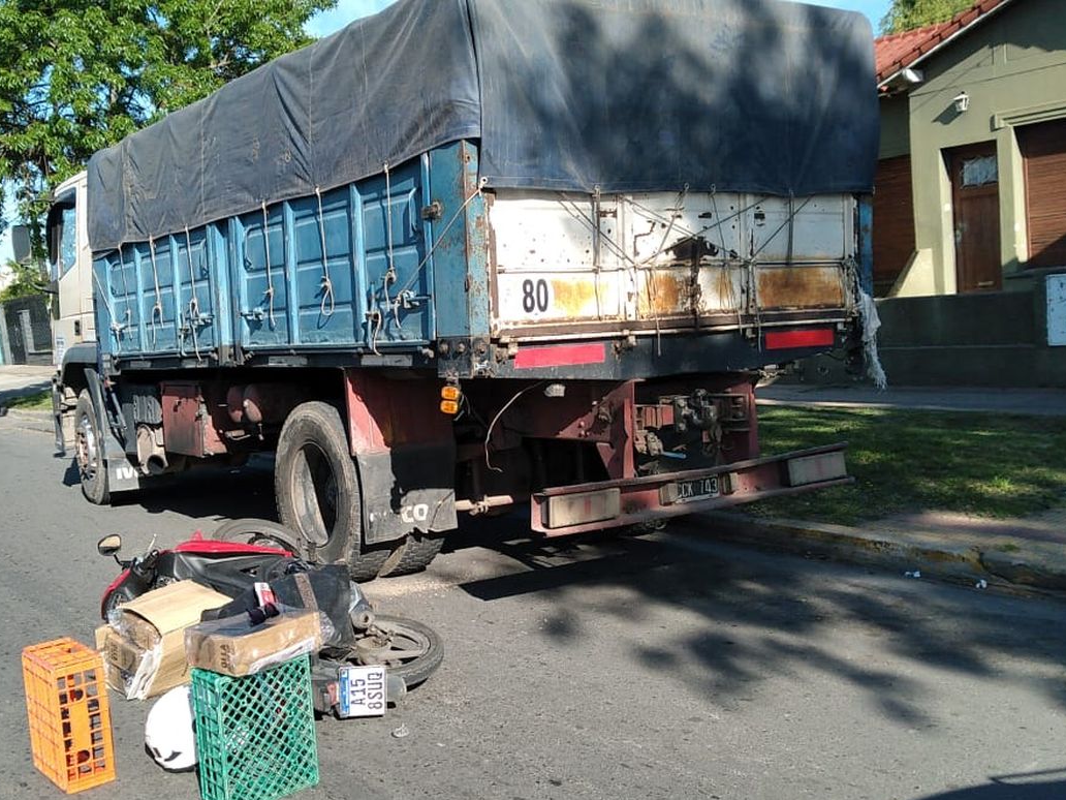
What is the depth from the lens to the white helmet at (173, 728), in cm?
428.5
